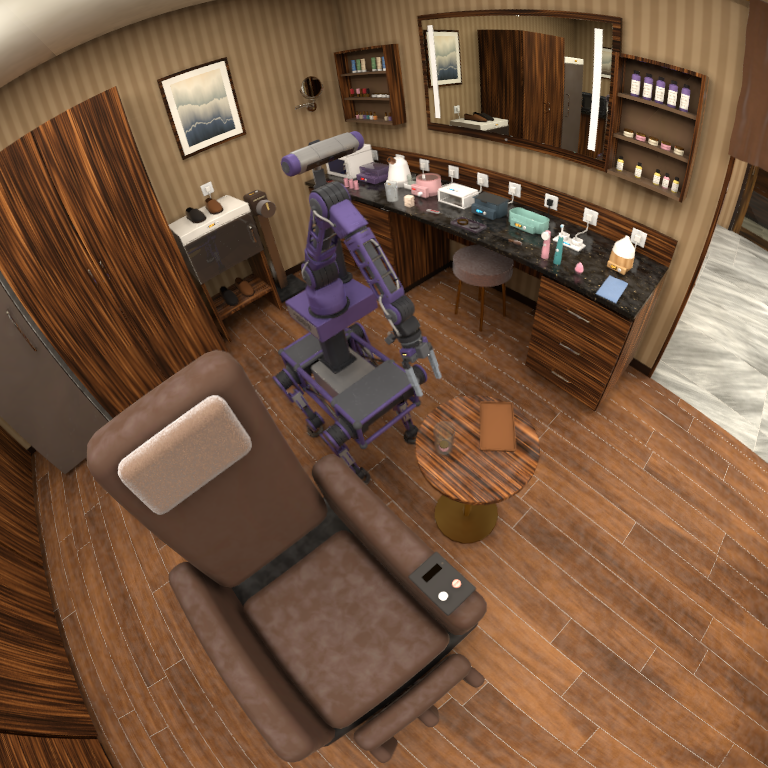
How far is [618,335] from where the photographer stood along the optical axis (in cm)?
151.5

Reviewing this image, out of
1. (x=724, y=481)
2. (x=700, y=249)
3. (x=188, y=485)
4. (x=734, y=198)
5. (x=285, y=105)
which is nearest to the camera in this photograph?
(x=188, y=485)

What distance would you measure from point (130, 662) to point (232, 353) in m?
2.12

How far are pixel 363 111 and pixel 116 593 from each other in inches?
143.64

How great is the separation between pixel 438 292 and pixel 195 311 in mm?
1727

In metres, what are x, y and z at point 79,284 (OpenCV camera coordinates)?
(-1.666, -0.545, 1.618)

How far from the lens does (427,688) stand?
0.93 metres

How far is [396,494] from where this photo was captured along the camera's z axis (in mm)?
1823

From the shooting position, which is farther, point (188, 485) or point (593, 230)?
point (593, 230)

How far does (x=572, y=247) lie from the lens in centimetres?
172.6

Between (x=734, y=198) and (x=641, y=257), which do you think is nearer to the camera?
(x=641, y=257)

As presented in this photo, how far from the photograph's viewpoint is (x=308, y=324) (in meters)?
1.39

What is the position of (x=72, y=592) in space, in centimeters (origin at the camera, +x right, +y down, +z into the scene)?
(-182.1, 121.9, 151.5)

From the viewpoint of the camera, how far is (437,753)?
3.323 feet

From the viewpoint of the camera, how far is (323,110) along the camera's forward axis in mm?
2521

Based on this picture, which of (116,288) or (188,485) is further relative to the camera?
(116,288)

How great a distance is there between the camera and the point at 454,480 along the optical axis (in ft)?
3.84

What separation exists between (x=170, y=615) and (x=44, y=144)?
2.39 m

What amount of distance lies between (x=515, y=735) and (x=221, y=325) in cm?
294.7

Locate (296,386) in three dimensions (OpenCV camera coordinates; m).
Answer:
(-0.405, 0.012, 1.765)

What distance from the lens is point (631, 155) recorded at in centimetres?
139.4

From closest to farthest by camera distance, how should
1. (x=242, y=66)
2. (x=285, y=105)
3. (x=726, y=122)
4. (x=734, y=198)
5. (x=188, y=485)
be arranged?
1. (x=188, y=485)
2. (x=726, y=122)
3. (x=242, y=66)
4. (x=285, y=105)
5. (x=734, y=198)

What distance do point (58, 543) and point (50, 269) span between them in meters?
1.69
